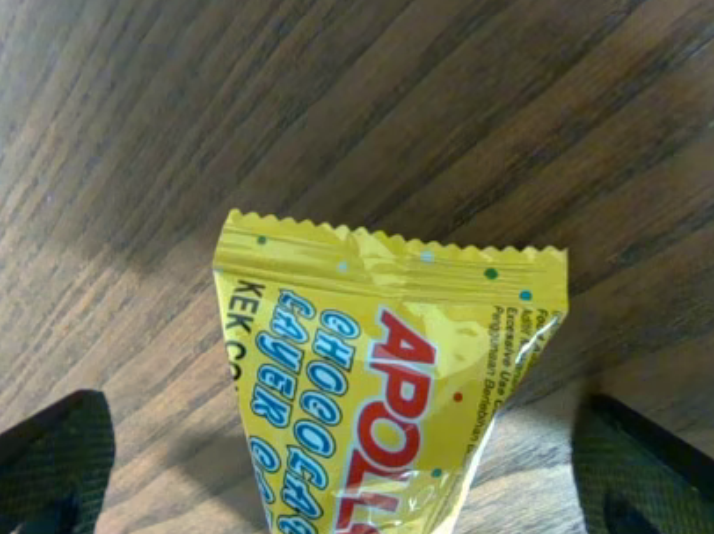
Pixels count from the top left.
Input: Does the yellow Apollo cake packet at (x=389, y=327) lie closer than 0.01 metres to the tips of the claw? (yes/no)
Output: No.
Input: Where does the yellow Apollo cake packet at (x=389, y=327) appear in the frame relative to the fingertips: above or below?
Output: Above.
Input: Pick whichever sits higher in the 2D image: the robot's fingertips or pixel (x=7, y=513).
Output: The robot's fingertips.
